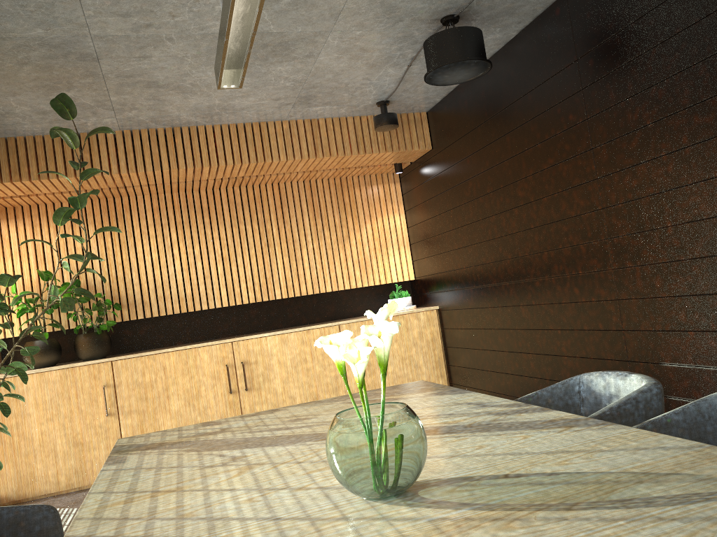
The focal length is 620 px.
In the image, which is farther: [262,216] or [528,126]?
[262,216]

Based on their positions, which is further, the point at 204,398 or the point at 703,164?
the point at 204,398

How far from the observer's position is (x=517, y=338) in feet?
19.1

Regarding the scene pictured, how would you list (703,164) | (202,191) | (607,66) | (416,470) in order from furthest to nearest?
(202,191) > (607,66) > (703,164) > (416,470)

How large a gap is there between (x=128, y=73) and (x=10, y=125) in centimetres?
154

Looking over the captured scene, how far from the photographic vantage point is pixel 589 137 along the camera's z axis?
4481 mm

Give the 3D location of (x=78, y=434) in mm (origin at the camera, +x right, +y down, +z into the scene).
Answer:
(-2831, 1683, 6283)

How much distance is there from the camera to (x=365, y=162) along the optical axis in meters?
7.25

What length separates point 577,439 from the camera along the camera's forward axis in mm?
2050

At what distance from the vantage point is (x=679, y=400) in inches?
157

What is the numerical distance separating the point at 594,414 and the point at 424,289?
517 cm

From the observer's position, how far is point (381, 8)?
436 cm

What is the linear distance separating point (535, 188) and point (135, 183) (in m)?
4.10

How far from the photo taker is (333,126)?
6798 mm

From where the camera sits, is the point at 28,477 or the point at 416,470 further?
the point at 28,477

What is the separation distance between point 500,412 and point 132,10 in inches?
129

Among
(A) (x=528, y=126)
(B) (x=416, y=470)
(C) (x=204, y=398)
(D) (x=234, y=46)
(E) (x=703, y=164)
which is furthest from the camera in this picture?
(C) (x=204, y=398)

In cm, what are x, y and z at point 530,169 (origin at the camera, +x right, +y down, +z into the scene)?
(145, -84, 525)

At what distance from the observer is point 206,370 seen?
668 cm

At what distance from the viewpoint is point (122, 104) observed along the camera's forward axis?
17.9 feet

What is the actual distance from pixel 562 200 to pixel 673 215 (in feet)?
3.67

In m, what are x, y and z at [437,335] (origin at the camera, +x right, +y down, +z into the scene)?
(0.95, 0.80, 7.45)

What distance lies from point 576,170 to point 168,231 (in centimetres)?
468
